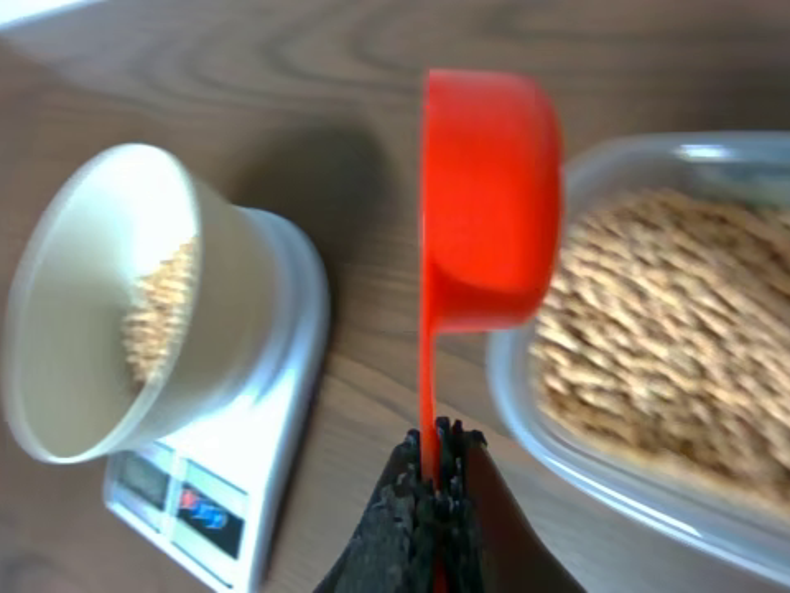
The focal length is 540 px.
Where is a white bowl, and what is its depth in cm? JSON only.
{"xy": [130, 206], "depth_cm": 32.5}
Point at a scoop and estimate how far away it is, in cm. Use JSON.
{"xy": [489, 124], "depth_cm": 10.2}
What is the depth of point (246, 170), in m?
0.398
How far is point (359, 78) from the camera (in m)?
0.359
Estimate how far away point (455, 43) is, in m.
0.324
